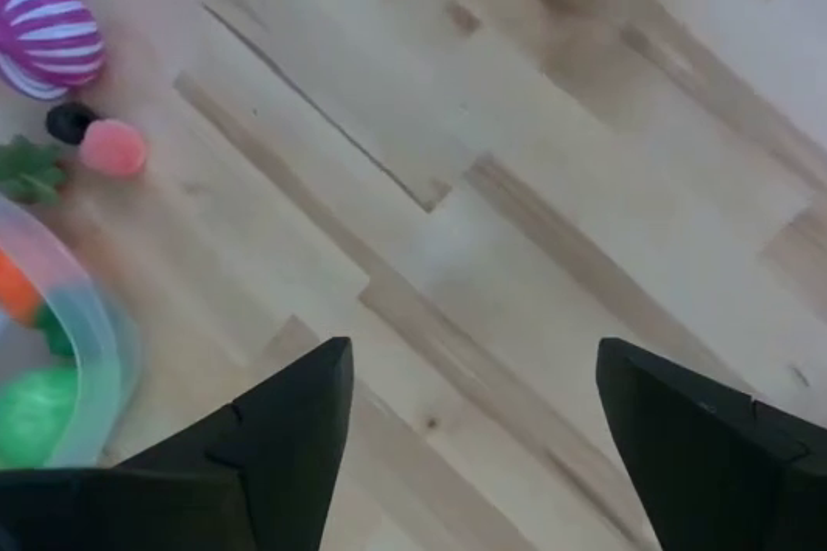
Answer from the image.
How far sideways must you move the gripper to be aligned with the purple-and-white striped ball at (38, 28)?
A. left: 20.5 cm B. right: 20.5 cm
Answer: A.
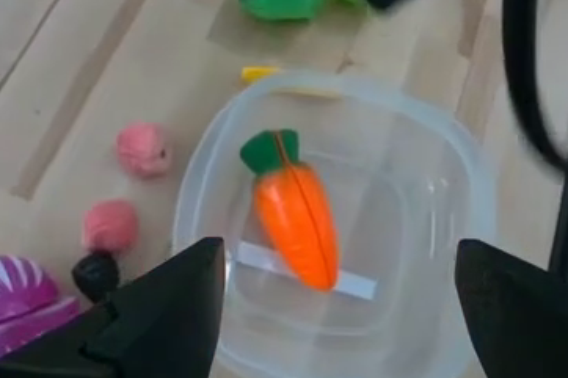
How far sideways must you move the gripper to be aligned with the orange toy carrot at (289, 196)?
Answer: Left: 1.4 cm.
